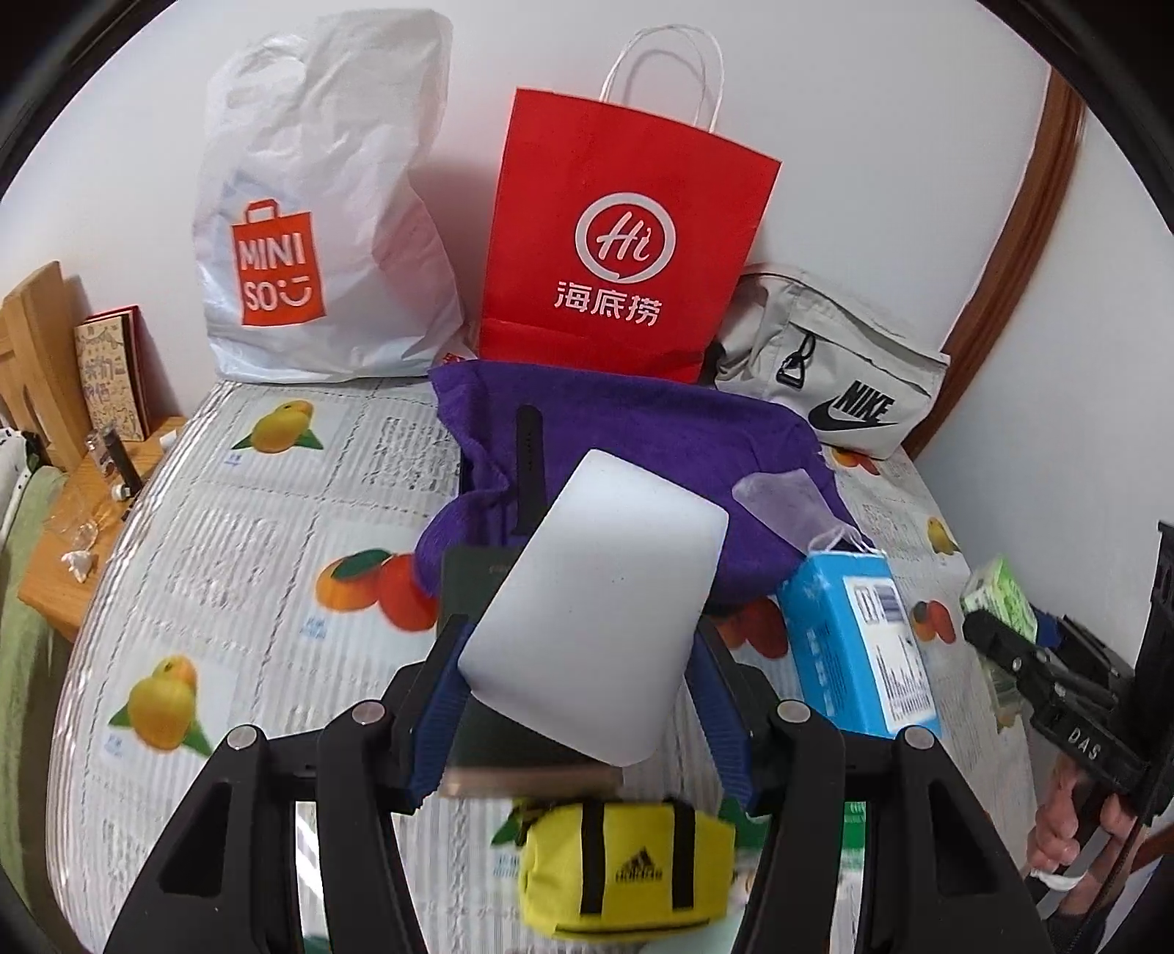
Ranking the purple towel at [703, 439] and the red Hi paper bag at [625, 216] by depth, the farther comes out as the purple towel.
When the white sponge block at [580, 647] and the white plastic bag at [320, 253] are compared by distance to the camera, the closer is the white sponge block.
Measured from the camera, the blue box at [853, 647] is 23.9 centimeters away.
